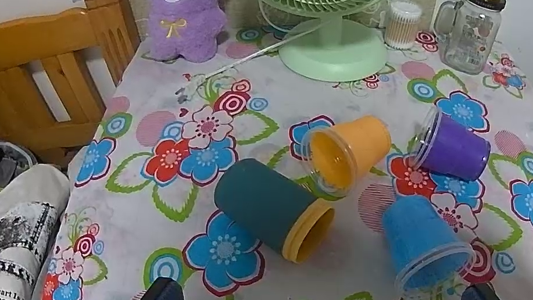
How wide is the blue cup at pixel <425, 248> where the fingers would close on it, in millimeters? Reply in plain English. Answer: 61 millimetres, roughly.
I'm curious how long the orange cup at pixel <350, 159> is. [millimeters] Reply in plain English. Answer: It measures roughly 96 millimetres.
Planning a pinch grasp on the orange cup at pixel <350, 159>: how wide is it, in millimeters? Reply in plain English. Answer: Something like 63 millimetres.
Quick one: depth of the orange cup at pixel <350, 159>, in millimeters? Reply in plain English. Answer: Approximately 347 millimetres.
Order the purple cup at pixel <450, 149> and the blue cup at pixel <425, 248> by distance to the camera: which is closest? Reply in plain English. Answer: the blue cup
